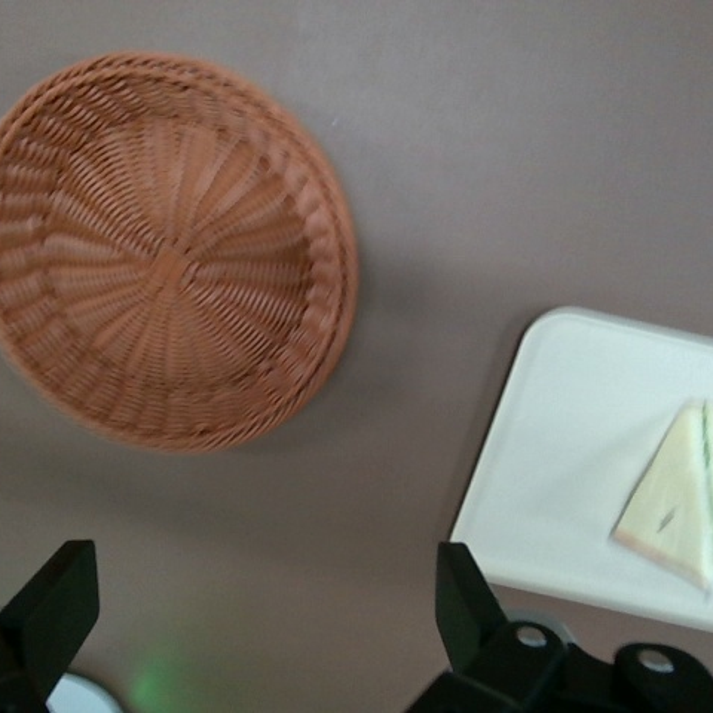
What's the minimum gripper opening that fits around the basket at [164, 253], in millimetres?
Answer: roughly 289 millimetres
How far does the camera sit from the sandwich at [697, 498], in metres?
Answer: roughly 0.444 metres
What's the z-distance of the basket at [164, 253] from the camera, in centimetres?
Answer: roughly 46.0 centimetres
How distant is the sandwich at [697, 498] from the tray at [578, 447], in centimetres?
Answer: roughly 9.3 centimetres
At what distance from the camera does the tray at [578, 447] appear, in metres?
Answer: roughly 0.503 metres
